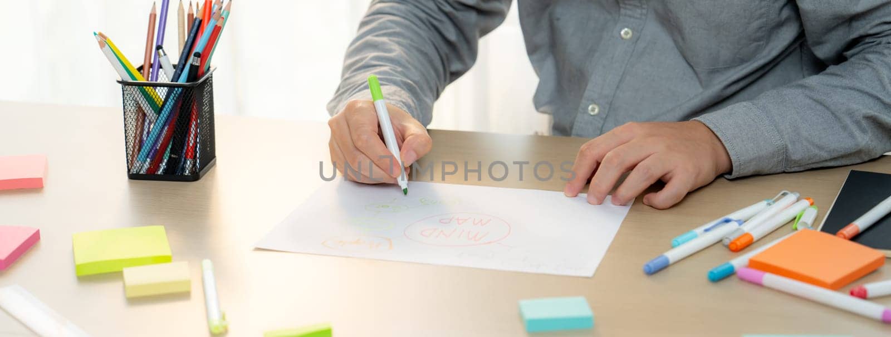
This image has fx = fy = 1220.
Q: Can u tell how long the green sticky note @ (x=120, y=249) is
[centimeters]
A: approx. 7.6 centimeters
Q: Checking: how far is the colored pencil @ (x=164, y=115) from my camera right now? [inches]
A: approx. 44.5 inches
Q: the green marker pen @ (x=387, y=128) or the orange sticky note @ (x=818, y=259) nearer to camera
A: the orange sticky note
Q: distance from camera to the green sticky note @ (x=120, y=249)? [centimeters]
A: approx. 97.1 centimeters
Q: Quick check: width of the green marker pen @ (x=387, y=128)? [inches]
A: approx. 0.4 inches
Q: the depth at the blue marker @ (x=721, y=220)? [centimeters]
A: approx. 102.3 centimeters
